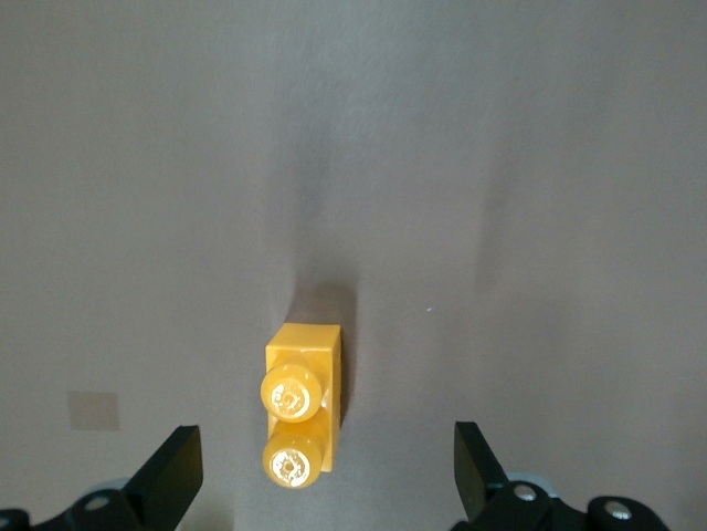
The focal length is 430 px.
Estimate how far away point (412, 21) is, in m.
0.20
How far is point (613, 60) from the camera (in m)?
0.20
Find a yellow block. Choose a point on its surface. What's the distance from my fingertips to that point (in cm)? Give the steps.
Where the fingertips would meet: at (330, 432), depth: about 16.4 cm
Yellow block: at (301, 389), depth: about 17.8 cm
Ahead = object depth - fingertip depth = 17.8 - 16.4 = 1.4 cm
Right of the fingertips: about -1.3 cm
Down from the fingertips: about -1.2 cm
Distance = sqrt(ahead^2 + right^2 + down^2) = sqrt(1.4^2 + (-1.3)^2 + (-1.2)^2) = 2.3 cm
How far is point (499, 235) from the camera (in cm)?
21.3
